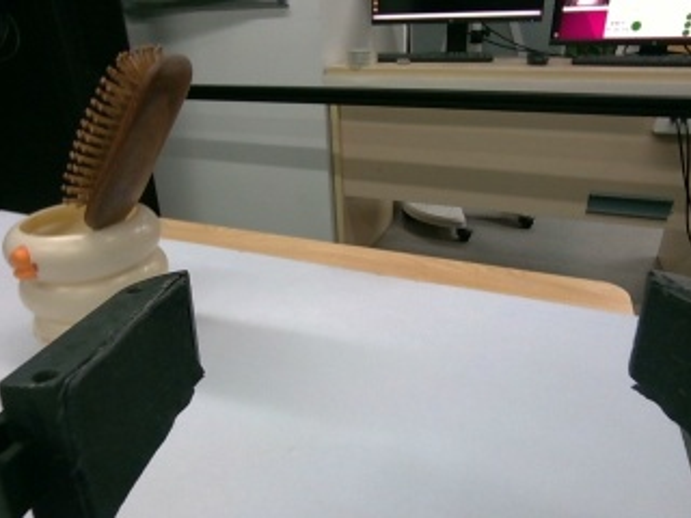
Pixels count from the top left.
**Question:** Compute the depth of the brush at pixel <128, 119> in camera coordinates. Report lengths in feet. Round it. Write numbers in words.
**Answer:** one foot

**Question:** At what distance from the camera does the light wooden desk at pixel <564, 130> appear? Report lengths in feet. Round it. Write numbers in words.
**Answer:** four feet

**Question:** Find which of the cup at pixel <87, 268> and pixel <659, 42> lies farther from the camera.
**Answer:** pixel <659, 42>

**Question:** Which has the larger distance to the camera, pixel <85, 65> or pixel <111, 137>?
**Answer:** pixel <85, 65>

**Question:** I want to know how far pixel <603, 437> is from the camera. Report lengths in feet. Round it. Write numbers in words.
**Answer:** one foot

